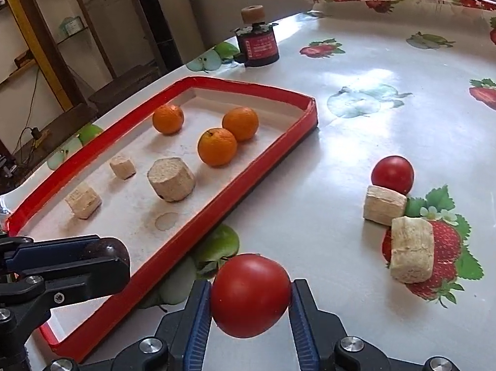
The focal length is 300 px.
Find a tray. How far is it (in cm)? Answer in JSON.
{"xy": [159, 231], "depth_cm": 23.8}
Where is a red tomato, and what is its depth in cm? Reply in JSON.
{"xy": [249, 293], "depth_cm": 10.9}
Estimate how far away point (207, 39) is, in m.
2.011
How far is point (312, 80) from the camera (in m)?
0.355
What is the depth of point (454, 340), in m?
0.133
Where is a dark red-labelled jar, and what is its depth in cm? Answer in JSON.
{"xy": [258, 47], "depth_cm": 39.9}
